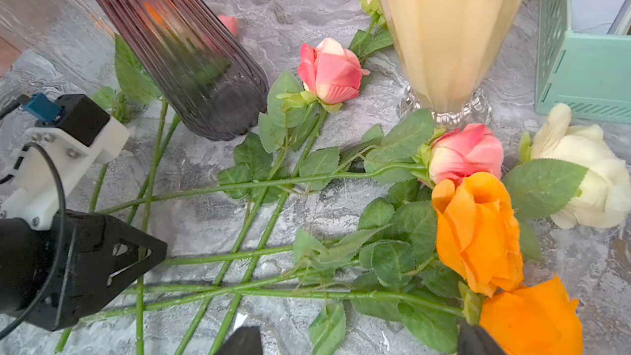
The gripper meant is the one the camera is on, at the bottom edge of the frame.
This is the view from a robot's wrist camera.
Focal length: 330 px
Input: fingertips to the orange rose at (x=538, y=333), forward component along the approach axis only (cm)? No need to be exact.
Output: around 7 centimetres
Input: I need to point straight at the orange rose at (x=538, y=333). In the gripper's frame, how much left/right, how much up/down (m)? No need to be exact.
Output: right by 0.10 metres and down by 0.08 metres
